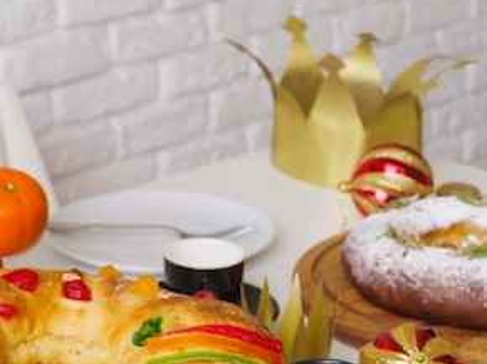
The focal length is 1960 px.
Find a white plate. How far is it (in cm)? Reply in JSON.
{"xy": [153, 213], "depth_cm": 177.9}
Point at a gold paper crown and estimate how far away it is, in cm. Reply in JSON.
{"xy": [340, 108], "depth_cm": 186.2}
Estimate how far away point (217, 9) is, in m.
2.52
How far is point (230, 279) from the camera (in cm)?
143.5
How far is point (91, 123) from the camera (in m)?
2.43
